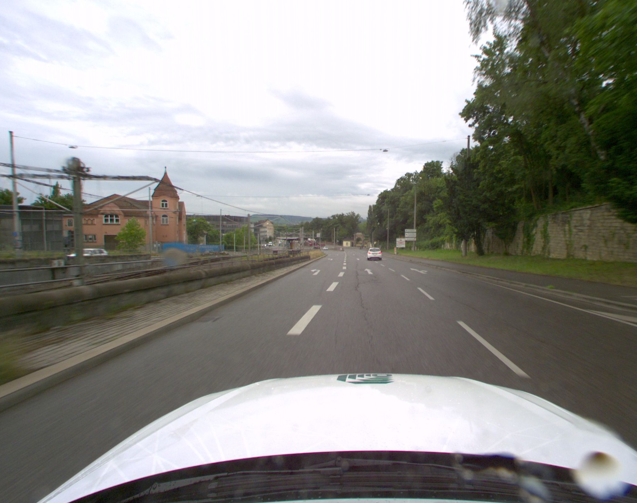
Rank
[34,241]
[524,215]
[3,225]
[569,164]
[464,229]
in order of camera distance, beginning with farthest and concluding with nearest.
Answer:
1. [34,241]
2. [3,225]
3. [464,229]
4. [524,215]
5. [569,164]

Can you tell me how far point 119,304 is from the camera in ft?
26.2

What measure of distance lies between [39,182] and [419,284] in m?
21.2

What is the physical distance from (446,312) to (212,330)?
488 centimetres

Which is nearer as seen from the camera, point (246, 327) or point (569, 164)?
point (246, 327)

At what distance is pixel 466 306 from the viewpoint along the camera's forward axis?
26.2ft

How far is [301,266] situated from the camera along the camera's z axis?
83.6 ft

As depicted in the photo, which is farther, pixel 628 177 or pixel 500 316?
pixel 628 177

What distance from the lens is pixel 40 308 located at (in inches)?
247

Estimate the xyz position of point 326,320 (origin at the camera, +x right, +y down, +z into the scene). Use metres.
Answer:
(0.22, 1.42, 7.02)

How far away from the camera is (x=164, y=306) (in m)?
8.49

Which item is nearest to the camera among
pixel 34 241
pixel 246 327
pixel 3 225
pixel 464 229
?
pixel 246 327

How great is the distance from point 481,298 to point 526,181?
65.6 ft

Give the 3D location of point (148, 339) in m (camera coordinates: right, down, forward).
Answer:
(-2.79, 1.46, 6.10)

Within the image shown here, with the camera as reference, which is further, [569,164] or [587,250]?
[587,250]

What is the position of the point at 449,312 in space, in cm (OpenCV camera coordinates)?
(297, 136, 724)

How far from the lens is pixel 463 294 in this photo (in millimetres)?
9800

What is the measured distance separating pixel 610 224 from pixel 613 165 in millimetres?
6668

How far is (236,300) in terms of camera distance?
398 inches

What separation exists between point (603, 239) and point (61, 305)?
72.9 ft

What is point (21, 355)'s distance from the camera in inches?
167

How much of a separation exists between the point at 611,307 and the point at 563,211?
1581 cm

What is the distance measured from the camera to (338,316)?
7332 mm
